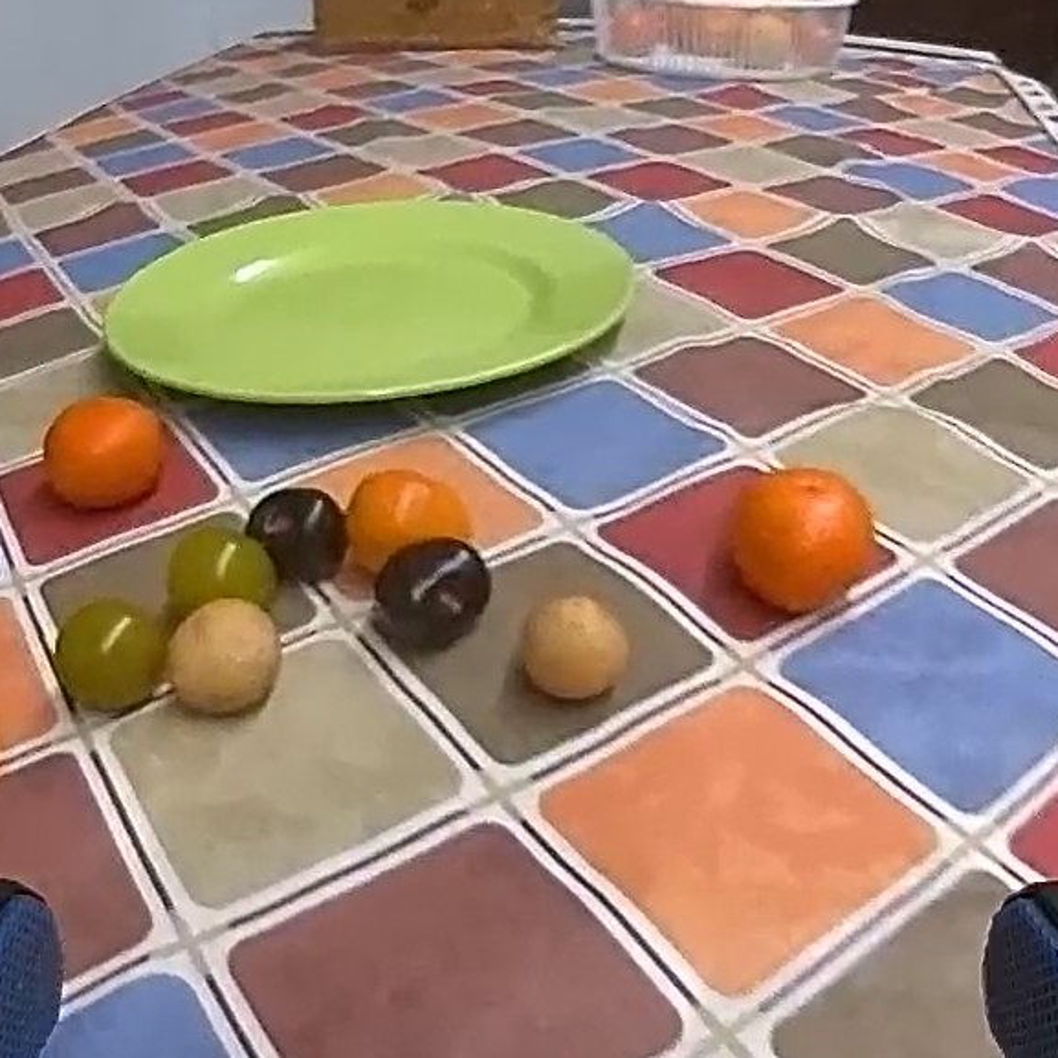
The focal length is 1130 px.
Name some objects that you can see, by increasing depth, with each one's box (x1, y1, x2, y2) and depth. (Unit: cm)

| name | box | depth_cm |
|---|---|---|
| green round fruit | [53, 600, 167, 711] | 26.3 |
| dark purple round fruit | [374, 539, 491, 653] | 28.3 |
| green round fruit | [165, 524, 281, 618] | 29.0 |
| dark purple round fruit | [246, 488, 347, 585] | 30.5 |
| green oval plate | [105, 200, 634, 405] | 48.1 |

